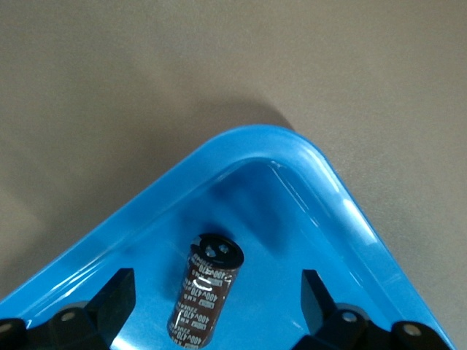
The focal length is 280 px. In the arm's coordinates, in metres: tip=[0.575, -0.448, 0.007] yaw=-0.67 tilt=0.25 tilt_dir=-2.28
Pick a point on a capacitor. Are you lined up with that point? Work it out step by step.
Capacitor: at (206, 288)
Spot straight below the gripper: (218, 284)
Error right in the image ~ -0.005 m
Error up in the image ~ 0.013 m
Image right, in the arm's axes = (cos(yaw), sin(yaw)) = (cos(-0.67), sin(-0.67)) = (0.784, -0.621)
Image up, in the arm's axes = (-sin(yaw), cos(yaw)) = (0.621, 0.784)
Move = error right * image right + error up * image up = -0.005 * (0.784, -0.621) + 0.013 * (0.621, 0.784) = (0.004, 0.013) m
New position = tip + move = (0.575, -0.448) + (0.004, 0.013) = (0.579, -0.435) m
Length of the move = sqrt(0.004**2 + 0.013**2) = 0.014 m
Lined up (within 0.02 m)? 0.014 < 0.02, so yes
